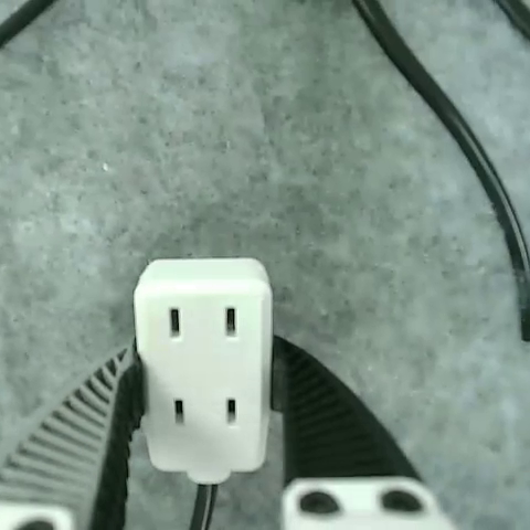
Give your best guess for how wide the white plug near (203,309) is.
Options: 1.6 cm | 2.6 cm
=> 2.6 cm
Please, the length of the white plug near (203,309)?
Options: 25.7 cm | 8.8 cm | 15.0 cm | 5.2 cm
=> 5.2 cm
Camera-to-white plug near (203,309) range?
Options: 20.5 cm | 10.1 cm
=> 10.1 cm
